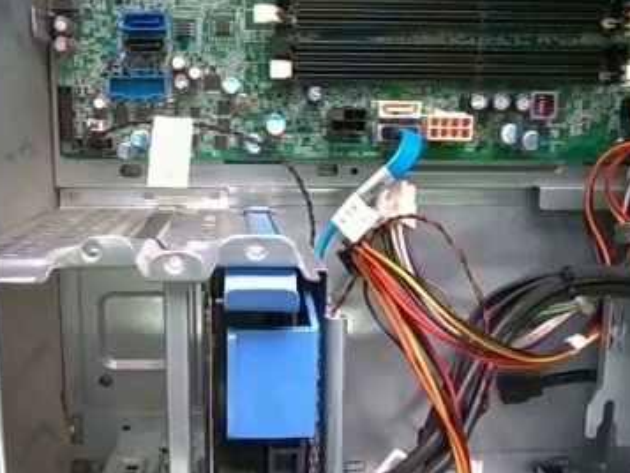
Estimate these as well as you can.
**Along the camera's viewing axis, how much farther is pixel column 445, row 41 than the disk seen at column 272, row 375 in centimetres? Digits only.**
13.2

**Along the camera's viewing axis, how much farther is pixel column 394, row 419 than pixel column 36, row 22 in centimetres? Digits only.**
7.7

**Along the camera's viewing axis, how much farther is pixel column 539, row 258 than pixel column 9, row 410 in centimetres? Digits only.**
10.4

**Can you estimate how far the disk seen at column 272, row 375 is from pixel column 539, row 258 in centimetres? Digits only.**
20.2

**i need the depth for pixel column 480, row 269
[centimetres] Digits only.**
32.3

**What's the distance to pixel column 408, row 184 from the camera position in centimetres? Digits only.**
31.2

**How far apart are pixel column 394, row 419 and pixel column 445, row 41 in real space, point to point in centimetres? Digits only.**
17.2

